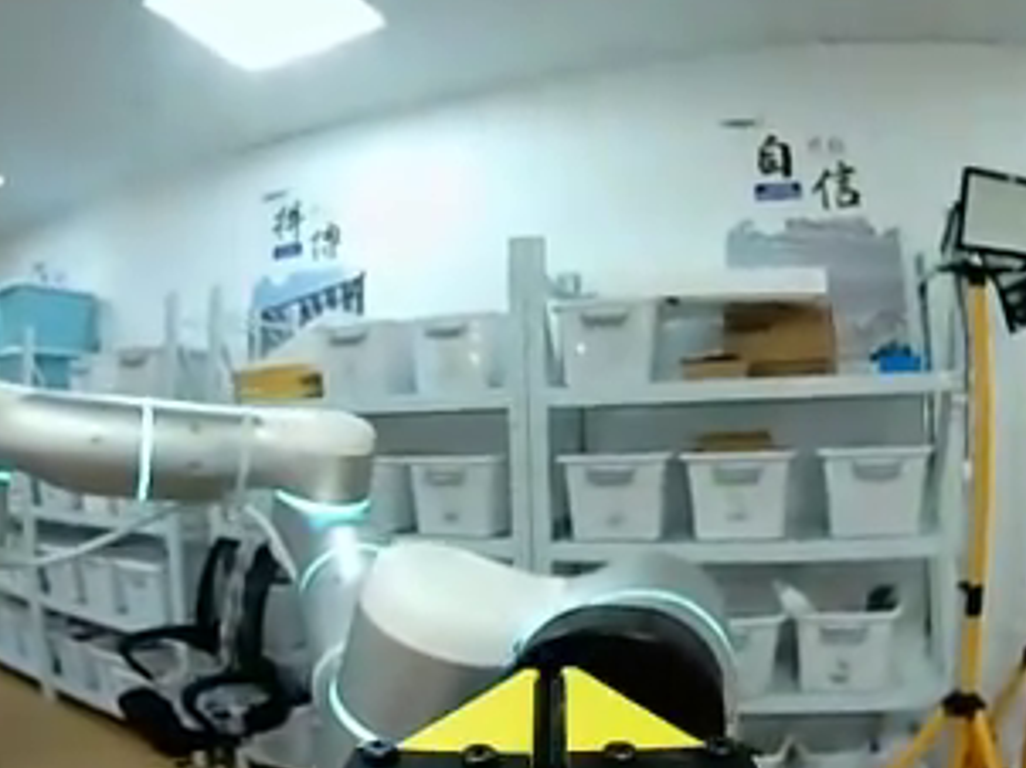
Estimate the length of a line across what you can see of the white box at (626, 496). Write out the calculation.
True span ≈ 25.1 cm
Endpoints: (570, 499), (665, 495)
Span in pixels = √((665 − 570)² + (499 − 495)²) = 95 px
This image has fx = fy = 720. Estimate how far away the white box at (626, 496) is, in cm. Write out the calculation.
Depth = focal length × true span ÷ span in pixels = 720 × 25.1 ÷ 95 = 190.2 cm
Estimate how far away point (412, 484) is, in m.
2.089
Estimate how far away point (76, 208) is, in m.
3.404
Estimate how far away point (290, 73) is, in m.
2.403
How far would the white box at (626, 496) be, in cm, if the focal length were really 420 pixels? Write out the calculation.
Depth = focal length × true span ÷ span in pixels = 420 × 25.1 ÷ 95 = 111.0 cm
